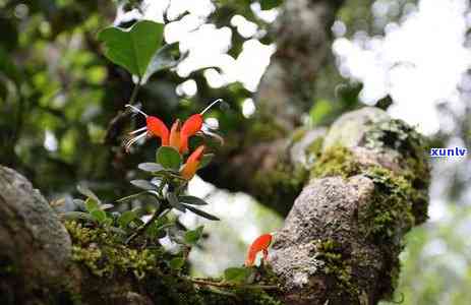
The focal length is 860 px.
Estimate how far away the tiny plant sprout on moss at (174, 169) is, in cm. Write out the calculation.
Endpoints: (142, 20), (242, 284)
True size ~ 17.5 cm
Size in the image = sqrt((242 - 142)**2 + (284 - 20)**2) = 282 px
Distance = focal length * true size / size in the image = 860 * 17.5 / 282 = 53.4 cm
